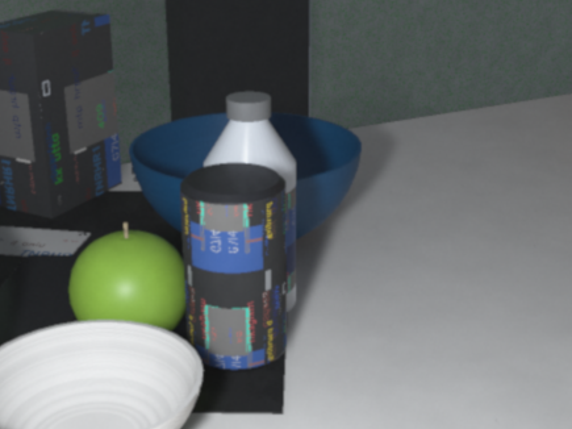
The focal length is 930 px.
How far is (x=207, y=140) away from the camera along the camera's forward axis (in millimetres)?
861

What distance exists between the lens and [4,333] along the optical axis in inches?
24.69

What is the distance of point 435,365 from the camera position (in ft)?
1.994

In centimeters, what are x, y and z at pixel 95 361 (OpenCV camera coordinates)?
(-11.7, 9.0, 56.7)

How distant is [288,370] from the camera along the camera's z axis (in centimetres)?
60.2

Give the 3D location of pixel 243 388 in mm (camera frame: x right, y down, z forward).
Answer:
(-26, 108, 580)

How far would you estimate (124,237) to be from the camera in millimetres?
612

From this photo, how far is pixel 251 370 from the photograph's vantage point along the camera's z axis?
1.966 feet

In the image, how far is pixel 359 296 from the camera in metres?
0.697

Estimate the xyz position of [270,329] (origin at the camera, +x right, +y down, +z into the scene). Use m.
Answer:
(-0.010, 0.073, 0.591)

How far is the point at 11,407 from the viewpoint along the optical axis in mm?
532

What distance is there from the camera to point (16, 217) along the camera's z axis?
0.837 m
